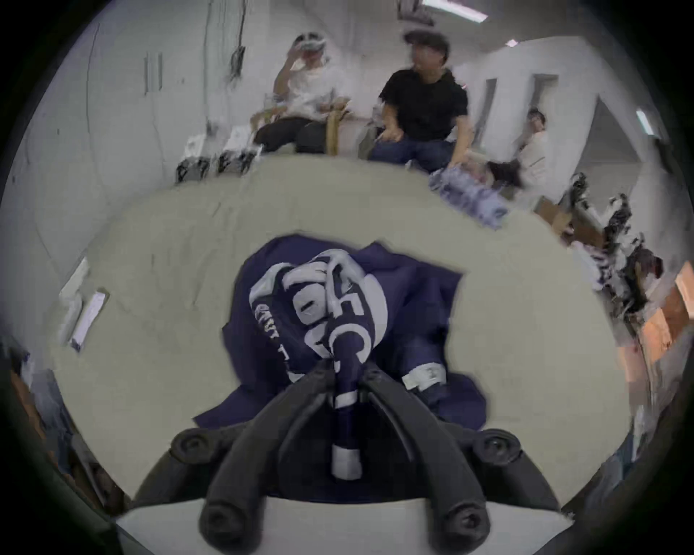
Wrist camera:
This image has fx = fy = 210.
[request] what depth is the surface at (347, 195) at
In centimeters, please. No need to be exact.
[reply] 58
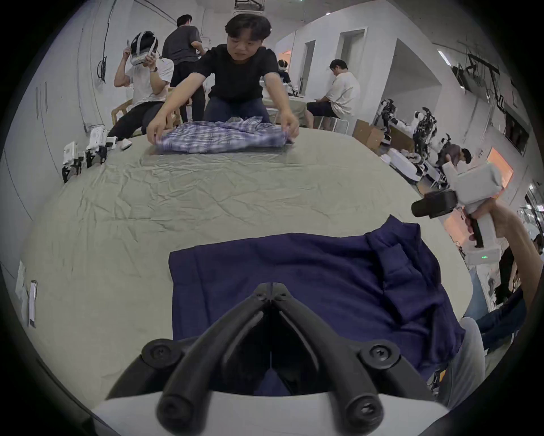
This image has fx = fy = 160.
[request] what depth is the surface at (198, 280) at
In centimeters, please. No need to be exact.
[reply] 23
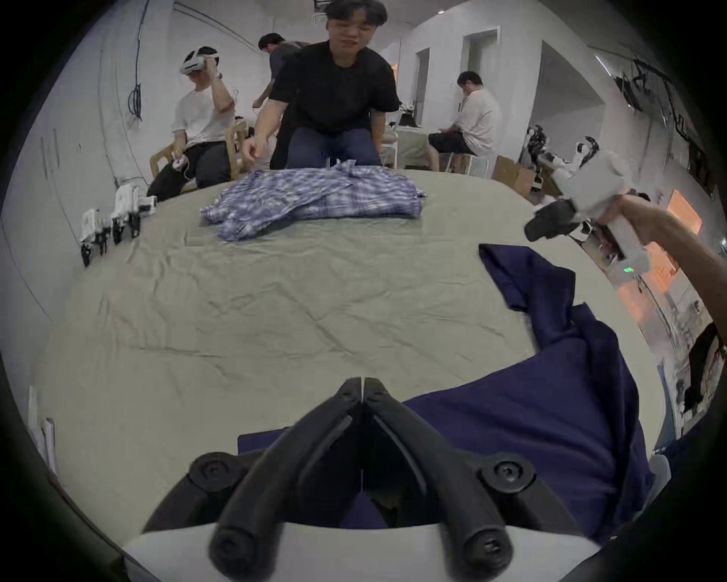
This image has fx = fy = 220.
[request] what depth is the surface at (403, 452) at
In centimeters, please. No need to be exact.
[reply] 7
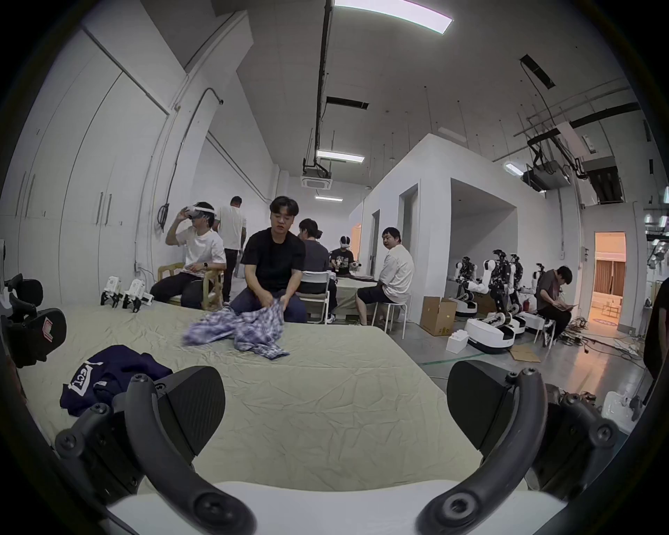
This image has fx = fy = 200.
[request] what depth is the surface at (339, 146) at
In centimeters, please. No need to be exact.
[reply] 693
